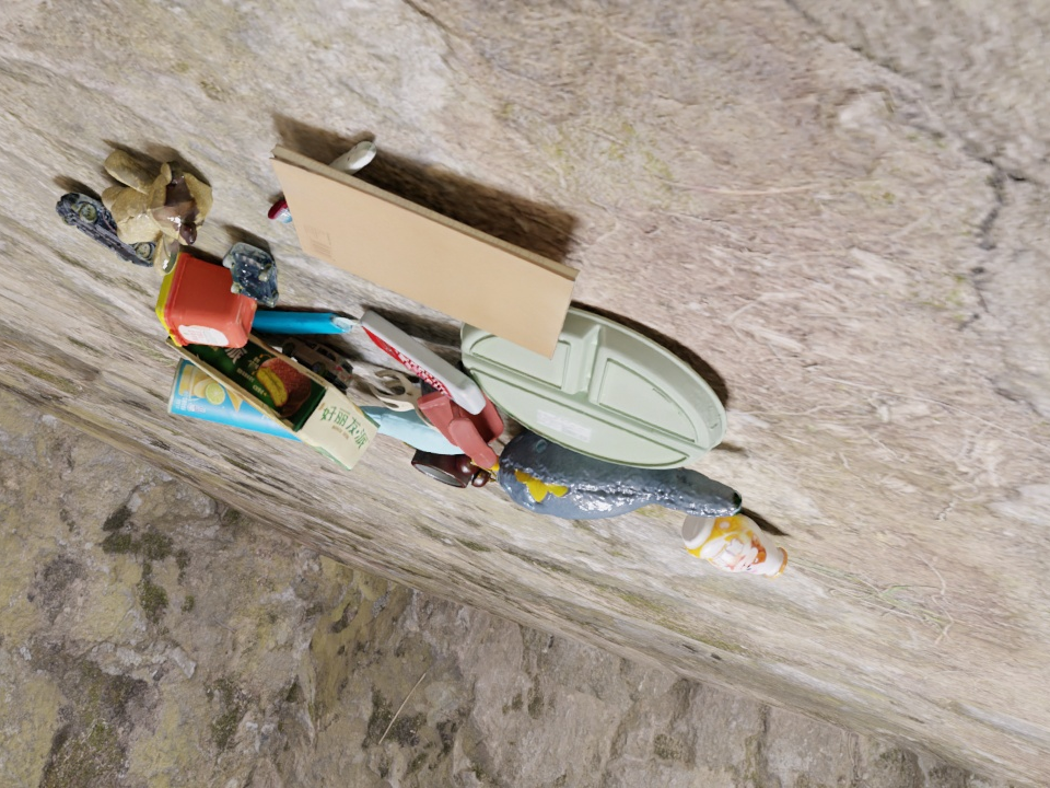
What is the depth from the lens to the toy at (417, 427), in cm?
114.2
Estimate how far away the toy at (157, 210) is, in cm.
82.3
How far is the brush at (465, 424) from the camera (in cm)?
98.4
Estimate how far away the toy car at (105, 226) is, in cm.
94.7
